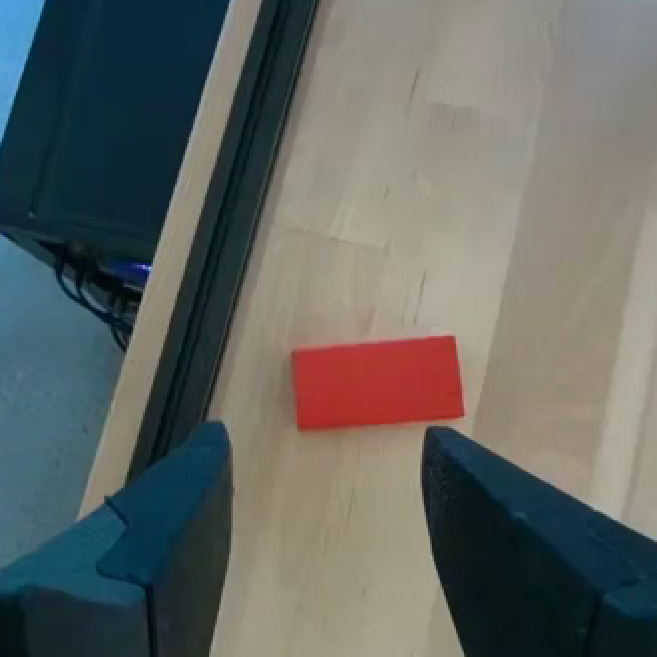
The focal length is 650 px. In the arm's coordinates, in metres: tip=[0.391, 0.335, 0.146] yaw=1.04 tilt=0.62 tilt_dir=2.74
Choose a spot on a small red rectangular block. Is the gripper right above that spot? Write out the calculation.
Small red rectangular block: at (382, 382)
Where the gripper would land: (336, 490)
Gap right in the image ≈ 0.017 m
Gap up in the image ≈ 0.038 m
Image right, in the arm's axes = (cos(yaw), sin(yaw)) = (cos(1.04), sin(1.04)) = (0.506, 0.862)
Image up, in the arm's axes = (-sin(yaw), cos(yaw)) = (-0.862, 0.506)
Move = gap right × image right + gap up × image up = 0.017 × (0.506, 0.862) + 0.038 × (-0.862, 0.506) = (-0.024, 0.034) m
Target = tip + move = (0.391, 0.335) + (-0.024, 0.034) = (0.367, 0.369) m
Distance to move = √((-0.024)² + 0.034²) = 0.042 m
Lined up (within 0.02 m)? 0.042 ≥ 0.02, so no
